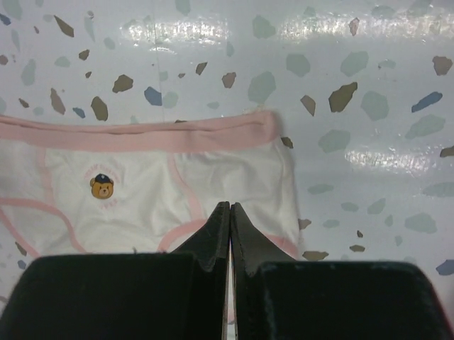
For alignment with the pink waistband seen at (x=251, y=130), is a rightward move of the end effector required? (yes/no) yes
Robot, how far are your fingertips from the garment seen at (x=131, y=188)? ~123 mm
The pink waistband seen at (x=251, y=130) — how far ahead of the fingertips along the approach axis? ~64 mm
